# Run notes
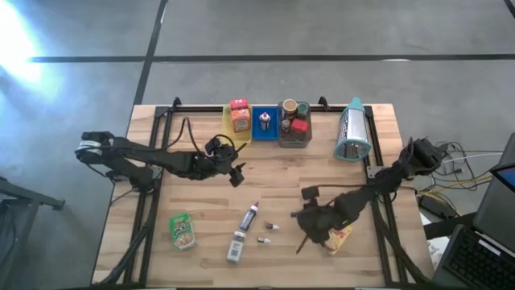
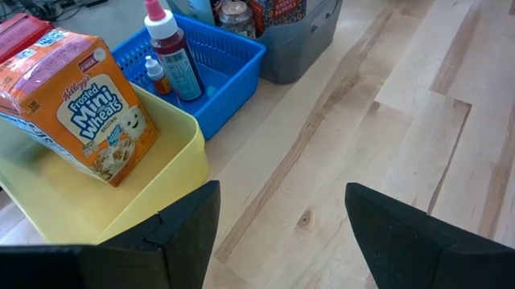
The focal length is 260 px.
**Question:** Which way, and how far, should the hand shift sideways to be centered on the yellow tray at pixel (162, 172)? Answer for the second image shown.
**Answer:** Left: 79 mm

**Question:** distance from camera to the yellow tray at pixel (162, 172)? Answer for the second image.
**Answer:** 182 mm

